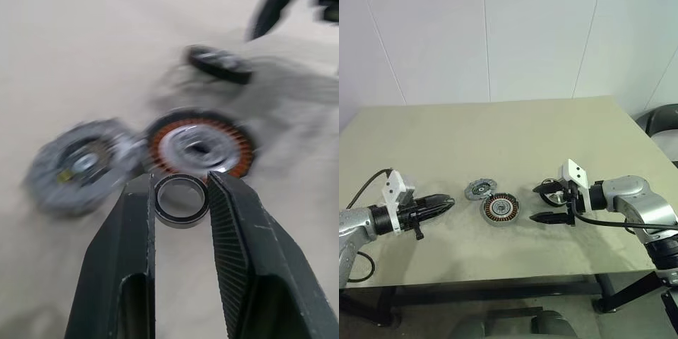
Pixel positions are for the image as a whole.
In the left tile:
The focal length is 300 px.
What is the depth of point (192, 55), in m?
0.33
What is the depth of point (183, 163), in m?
0.22
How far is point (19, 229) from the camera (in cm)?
20.3
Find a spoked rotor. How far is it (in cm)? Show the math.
Position in the image: (218, 62)
Edge pixels: (186, 53), (252, 75)
Size in the image = sqrt((252 - 186)^2 + (75 - 53)^2) = 70 px
Actual size ≈ 7.5 cm
Distance from the camera = focal length * actual size / size in the image = 300 * 7.5 / 70 = 32.1 cm
